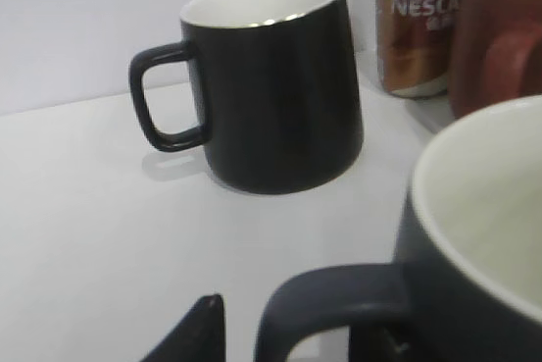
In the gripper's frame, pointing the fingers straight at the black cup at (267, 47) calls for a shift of 0.6 cm to the left and 6.0 cm up.
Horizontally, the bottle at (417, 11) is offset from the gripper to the right.
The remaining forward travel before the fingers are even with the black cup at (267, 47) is 11.5 cm.
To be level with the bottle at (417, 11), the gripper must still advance 20.1 cm.
